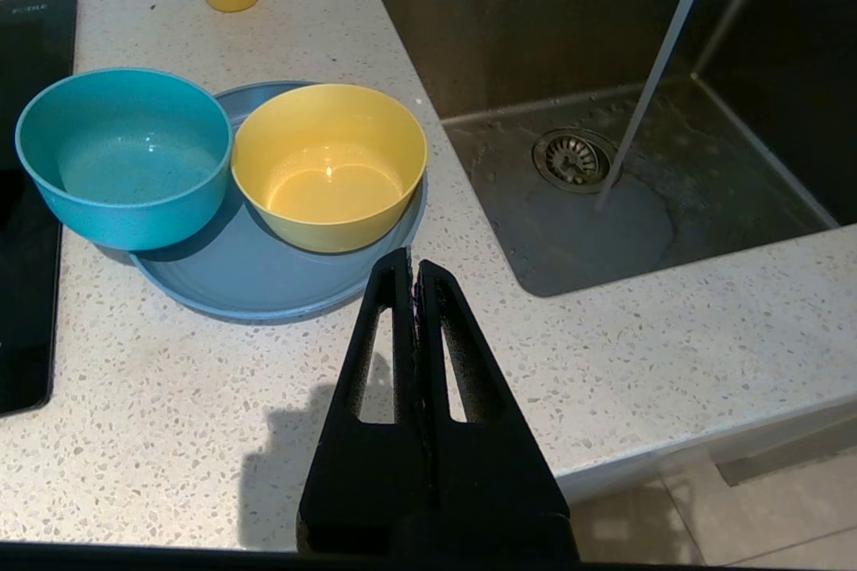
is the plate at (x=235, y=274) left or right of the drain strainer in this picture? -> left
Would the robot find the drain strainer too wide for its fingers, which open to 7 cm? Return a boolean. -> True
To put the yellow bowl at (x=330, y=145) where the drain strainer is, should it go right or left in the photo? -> right
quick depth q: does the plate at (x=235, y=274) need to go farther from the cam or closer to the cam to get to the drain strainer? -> farther
